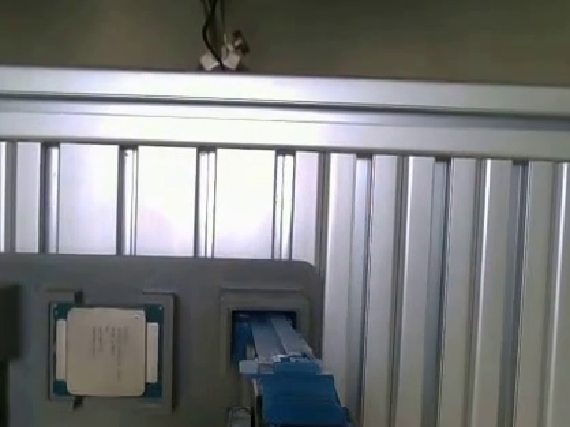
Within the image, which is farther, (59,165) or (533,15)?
(533,15)

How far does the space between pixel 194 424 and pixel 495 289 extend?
16.9cm

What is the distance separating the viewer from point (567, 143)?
28.7cm

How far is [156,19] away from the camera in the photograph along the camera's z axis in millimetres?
1107

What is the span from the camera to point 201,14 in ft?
3.655

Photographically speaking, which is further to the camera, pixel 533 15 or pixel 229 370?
pixel 533 15

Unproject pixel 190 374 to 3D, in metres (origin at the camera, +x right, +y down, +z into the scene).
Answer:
(-0.047, 0.080, 0.258)

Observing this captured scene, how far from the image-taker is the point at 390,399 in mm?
274

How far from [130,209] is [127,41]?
36.72 inches

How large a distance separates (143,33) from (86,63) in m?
0.131

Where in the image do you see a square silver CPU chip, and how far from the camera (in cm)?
[107, 351], 24.3 cm

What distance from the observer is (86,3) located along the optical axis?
3.604 ft

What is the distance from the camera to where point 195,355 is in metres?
0.259

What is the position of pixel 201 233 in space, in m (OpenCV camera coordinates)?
(-0.043, 0.010, 0.271)

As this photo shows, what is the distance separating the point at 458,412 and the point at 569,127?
0.517 ft

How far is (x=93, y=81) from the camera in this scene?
26.7 centimetres

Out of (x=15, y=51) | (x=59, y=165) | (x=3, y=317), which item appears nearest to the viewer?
(x=3, y=317)

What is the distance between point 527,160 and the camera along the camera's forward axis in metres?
0.286
